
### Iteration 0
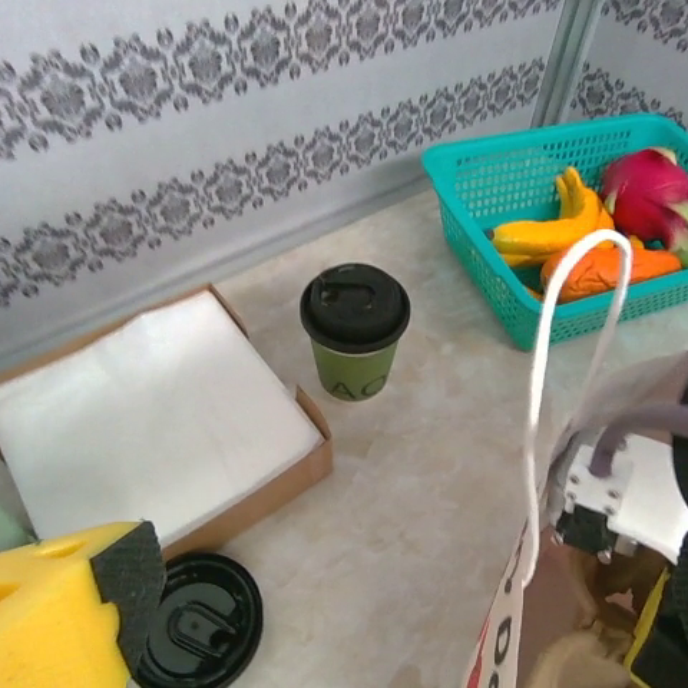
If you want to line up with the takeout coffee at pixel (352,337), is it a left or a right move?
left

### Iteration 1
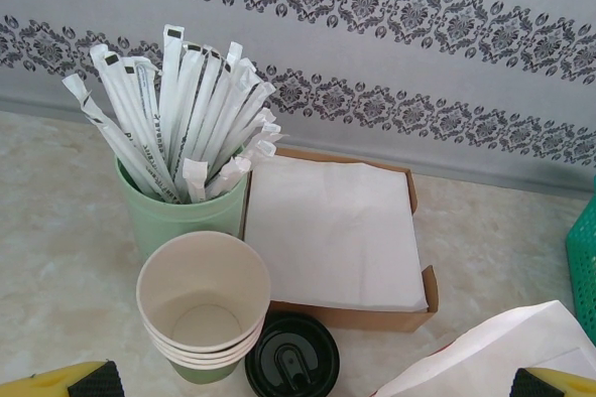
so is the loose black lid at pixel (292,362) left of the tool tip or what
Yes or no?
yes

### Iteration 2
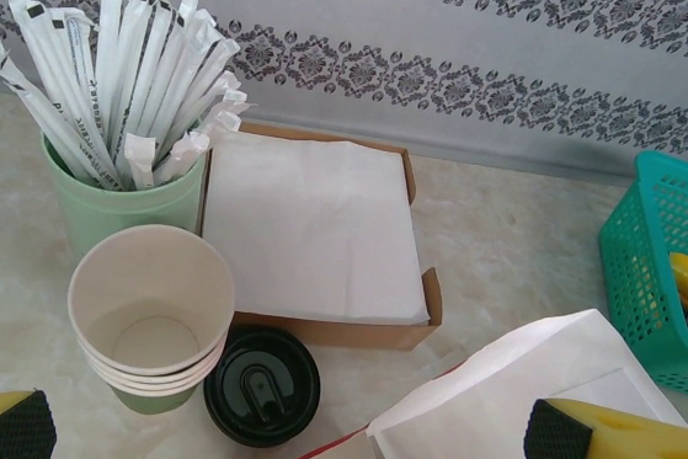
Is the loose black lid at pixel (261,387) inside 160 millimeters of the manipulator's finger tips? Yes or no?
no
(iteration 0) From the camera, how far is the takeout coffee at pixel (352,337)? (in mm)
433 millimeters
